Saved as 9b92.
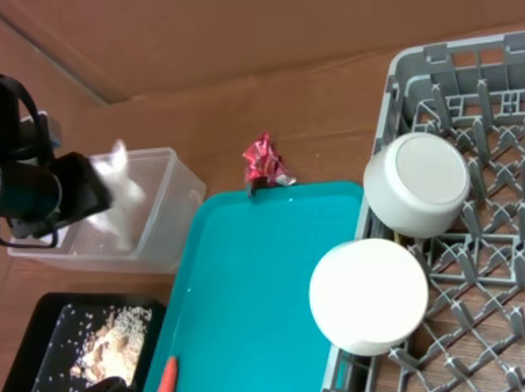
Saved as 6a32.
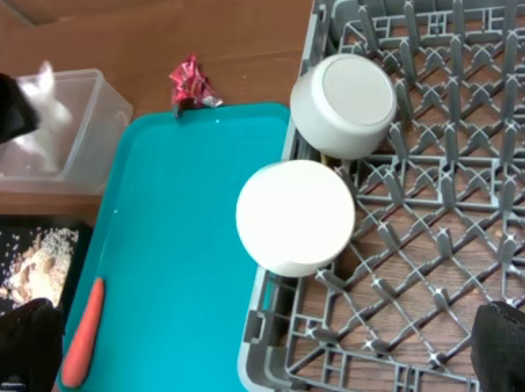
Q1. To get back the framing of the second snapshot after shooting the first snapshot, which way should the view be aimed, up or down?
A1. Down

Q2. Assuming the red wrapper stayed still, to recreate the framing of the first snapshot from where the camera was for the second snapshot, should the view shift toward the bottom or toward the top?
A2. Toward the top

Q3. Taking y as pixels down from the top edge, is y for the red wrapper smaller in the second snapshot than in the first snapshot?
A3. Yes

